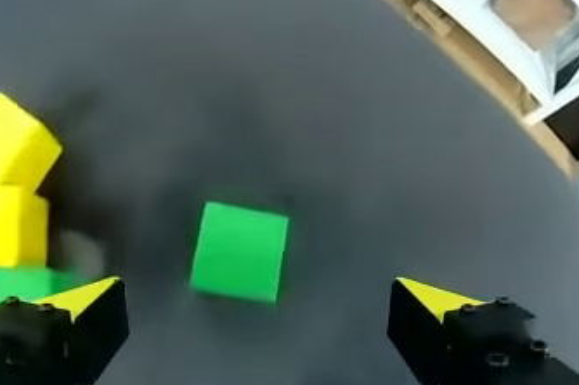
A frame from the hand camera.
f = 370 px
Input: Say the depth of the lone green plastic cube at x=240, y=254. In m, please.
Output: 0.116 metres
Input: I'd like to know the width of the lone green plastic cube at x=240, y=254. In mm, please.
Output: 28 millimetres
